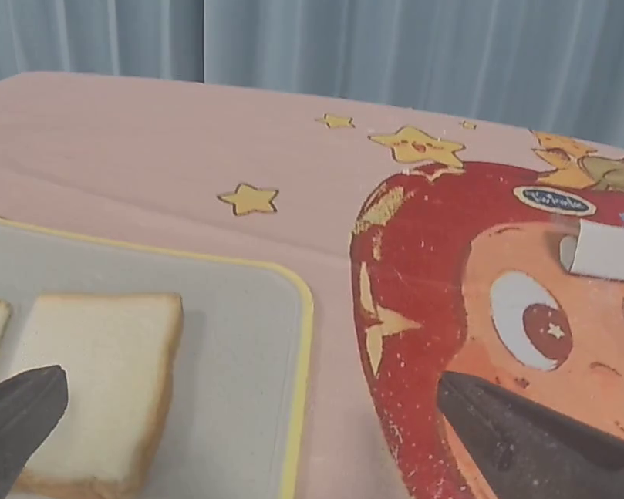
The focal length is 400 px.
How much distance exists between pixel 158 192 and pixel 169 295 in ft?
0.331

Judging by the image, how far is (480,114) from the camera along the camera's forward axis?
79.3 cm

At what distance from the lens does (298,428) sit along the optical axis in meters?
0.129

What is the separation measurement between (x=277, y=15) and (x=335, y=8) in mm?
124

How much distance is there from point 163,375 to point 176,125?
247 mm

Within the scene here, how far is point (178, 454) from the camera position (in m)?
0.115

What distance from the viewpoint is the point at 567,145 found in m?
0.367

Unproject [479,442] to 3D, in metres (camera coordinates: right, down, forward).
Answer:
(0.039, 0.046, 0.089)

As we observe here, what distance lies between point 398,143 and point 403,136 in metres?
0.014

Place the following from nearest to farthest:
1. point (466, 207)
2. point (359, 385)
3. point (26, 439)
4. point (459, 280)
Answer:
1. point (26, 439)
2. point (359, 385)
3. point (459, 280)
4. point (466, 207)

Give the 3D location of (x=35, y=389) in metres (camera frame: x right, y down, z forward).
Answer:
(-0.063, 0.035, 0.080)

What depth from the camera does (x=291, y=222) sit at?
0.222 meters

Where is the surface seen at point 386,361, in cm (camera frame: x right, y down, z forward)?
(2.9, 4.4, 15.7)

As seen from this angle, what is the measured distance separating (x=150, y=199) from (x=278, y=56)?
2.280 feet

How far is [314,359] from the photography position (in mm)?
154

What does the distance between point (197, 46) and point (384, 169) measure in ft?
2.420

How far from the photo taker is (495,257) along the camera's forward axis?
215 mm

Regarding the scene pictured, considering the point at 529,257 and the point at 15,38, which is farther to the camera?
the point at 15,38

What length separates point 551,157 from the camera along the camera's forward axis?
33.6 cm

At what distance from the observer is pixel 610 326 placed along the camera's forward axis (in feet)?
0.581

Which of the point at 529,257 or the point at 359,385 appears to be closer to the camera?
the point at 359,385

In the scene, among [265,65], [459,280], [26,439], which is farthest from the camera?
[265,65]

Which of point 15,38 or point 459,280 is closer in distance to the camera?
point 459,280
